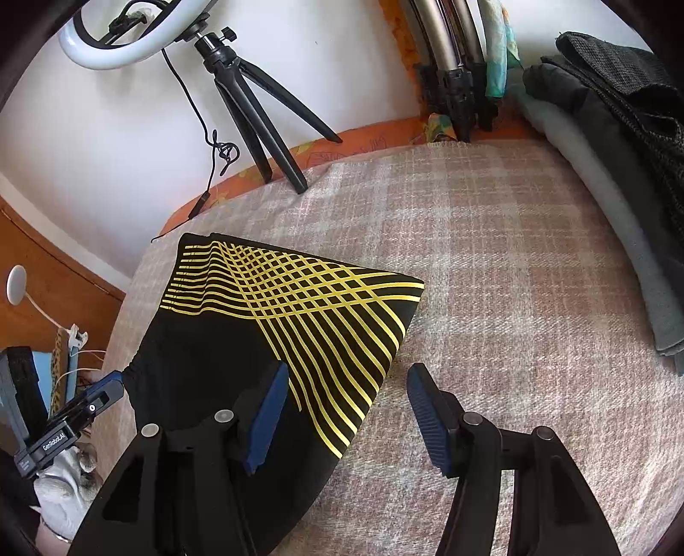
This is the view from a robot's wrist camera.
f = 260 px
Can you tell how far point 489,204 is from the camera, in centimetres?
15.1 centimetres
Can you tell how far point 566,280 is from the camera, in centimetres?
10.7 centimetres
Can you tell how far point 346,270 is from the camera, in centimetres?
15.3 centimetres
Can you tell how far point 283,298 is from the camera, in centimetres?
17.2 centimetres
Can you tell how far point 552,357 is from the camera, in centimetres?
9.7 centimetres
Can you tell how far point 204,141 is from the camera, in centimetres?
33.4 centimetres
